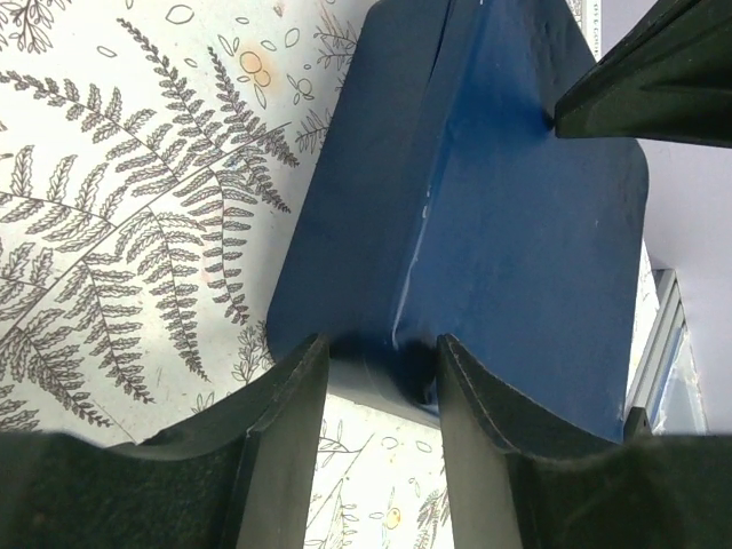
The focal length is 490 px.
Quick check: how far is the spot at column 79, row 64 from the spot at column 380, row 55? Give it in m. It comes to 0.106 m.
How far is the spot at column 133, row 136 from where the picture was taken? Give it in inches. I'd estimate 5.9 in.
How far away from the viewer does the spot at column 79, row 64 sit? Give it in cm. About 14.1 cm from the camera.
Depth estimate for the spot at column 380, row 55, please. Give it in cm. Roughly 19.6 cm.
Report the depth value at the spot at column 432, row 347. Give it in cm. Around 15.0 cm.
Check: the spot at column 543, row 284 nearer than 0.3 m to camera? yes
